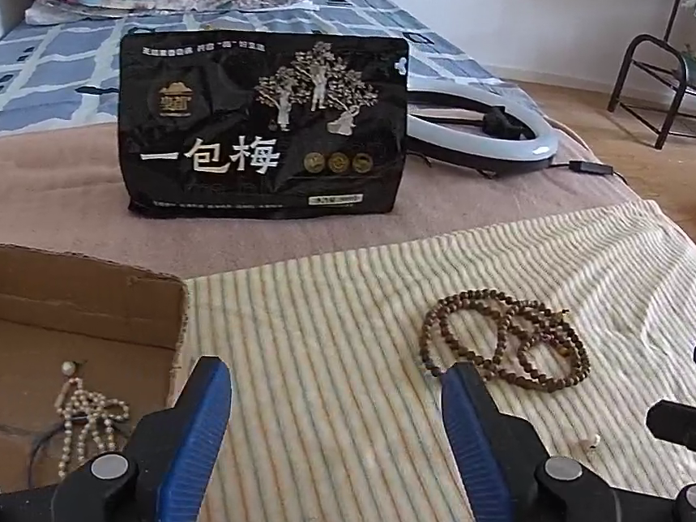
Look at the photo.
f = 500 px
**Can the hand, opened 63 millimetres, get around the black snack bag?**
nope

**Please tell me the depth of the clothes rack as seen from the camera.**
1592 millimetres

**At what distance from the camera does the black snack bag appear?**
391 millimetres

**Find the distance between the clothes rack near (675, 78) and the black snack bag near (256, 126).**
1966 millimetres

